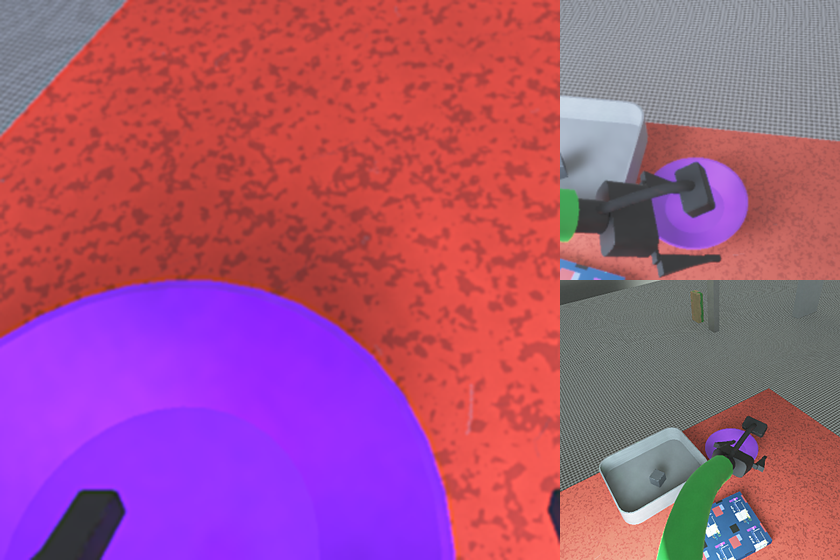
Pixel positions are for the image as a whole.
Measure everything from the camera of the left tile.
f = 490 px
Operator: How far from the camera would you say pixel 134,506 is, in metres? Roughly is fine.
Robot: approx. 0.15 metres
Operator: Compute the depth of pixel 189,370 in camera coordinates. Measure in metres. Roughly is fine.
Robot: approx. 0.17 metres
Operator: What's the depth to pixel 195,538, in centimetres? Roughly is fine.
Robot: approx. 14 centimetres
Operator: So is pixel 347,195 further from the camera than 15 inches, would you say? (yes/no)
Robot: no
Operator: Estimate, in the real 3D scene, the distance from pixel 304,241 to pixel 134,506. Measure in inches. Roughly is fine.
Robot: approx. 4 inches
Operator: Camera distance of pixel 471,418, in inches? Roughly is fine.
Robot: approx. 6 inches
